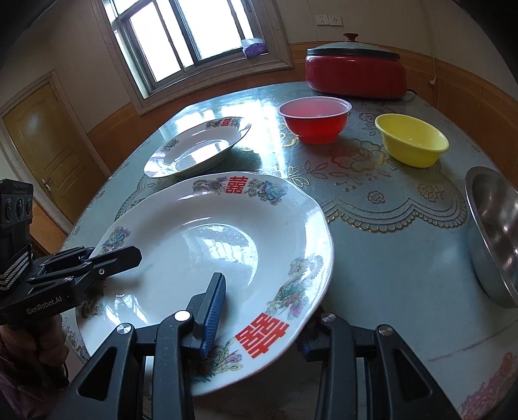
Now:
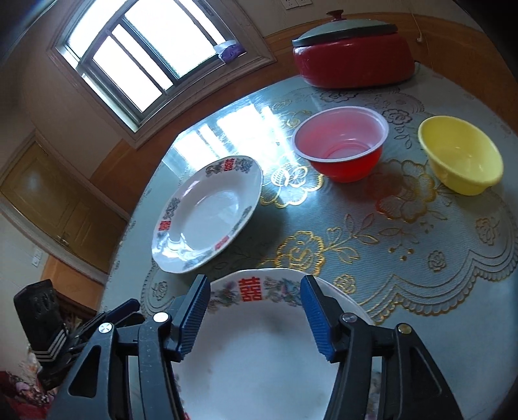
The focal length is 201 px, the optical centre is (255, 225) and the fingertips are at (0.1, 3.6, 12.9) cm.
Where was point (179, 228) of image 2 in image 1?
[171, 159]
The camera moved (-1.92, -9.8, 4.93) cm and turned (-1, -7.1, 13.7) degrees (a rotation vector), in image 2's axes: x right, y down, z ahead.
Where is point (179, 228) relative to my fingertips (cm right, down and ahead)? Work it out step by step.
In image 1: (171, 159)
Lens distortion: too large to triangulate
Depth ~ 31.6 cm
Right of the camera ~ -12.6 cm
Down from the camera ~ 0.4 cm
From the fingertips = (right, down, depth) - fingertips = (-12.6, 0.4, 31.6) - (0.1, 3.6, 12.9) = (-12.7, -3.2, 18.7) cm
Between the fingers? no
